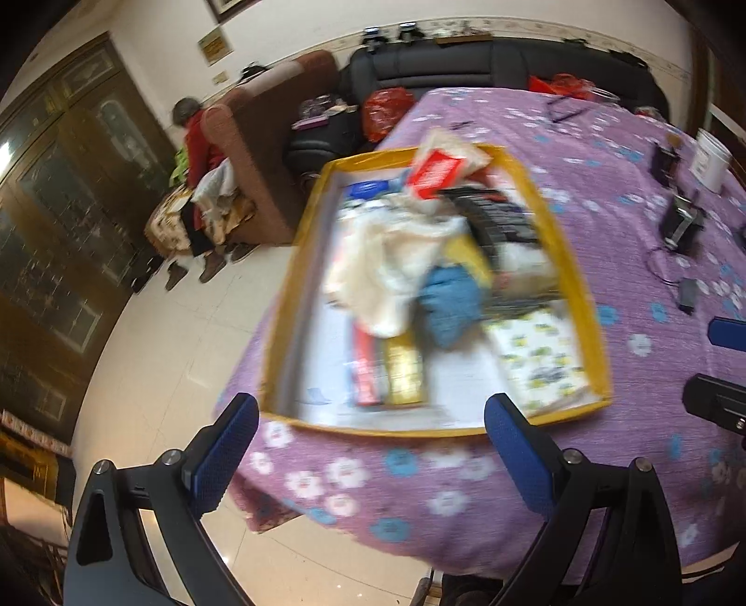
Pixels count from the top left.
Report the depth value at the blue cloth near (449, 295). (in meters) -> 0.188 m.
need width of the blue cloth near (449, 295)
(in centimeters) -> 4.7 cm.
